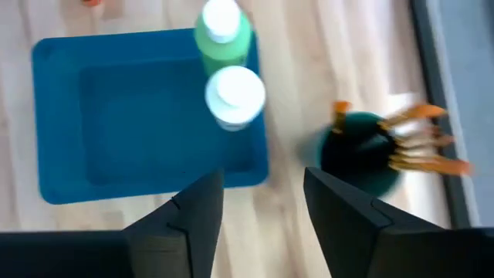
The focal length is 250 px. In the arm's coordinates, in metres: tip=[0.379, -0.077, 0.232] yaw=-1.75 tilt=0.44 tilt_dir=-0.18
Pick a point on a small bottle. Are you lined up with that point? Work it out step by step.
Small bottle: at (235, 91)
Where the gripper would land: (254, 165)
Offset right in the image ≈ -0.019 m
Offset up in the image ≈ 0.059 m
Image right, in the arm's axes = (cos(yaw), sin(yaw)) = (cos(-1.75), sin(-1.75)) = (-0.178, -0.984)
Image up, in the arm's axes = (-sin(yaw), cos(yaw)) = (0.984, -0.178)
Move = offset right * image right + offset up * image up = -0.019 * (-0.178, -0.984) + 0.059 * (0.984, -0.178) = (0.061, 0.008) m
Goal = tip + move = (0.379, -0.077) + (0.061, 0.008) = (0.440, -0.069) m
Distance to move = sqrt(0.061^2 + 0.008^2) = 0.062 m
Lined up (within 0.02 m)? 0.062 >= 0.02, so no
